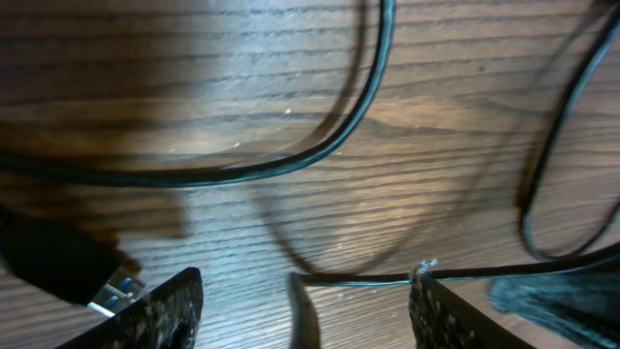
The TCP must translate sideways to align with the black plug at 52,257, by 7.3 cm left.
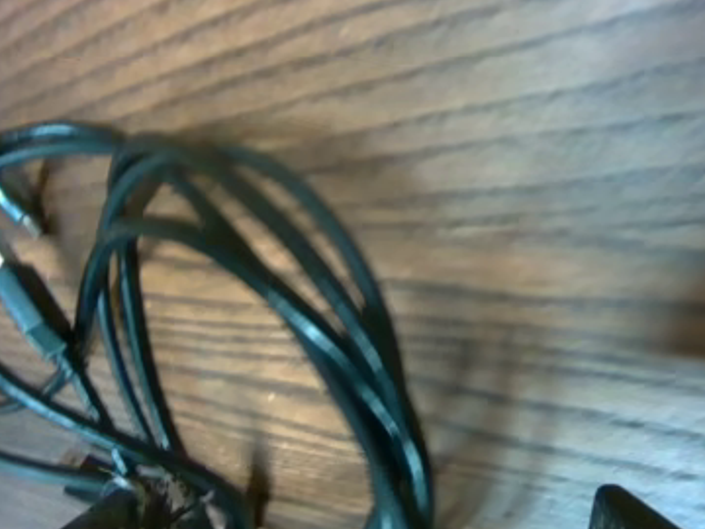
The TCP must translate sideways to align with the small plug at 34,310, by 10.2 cm left.
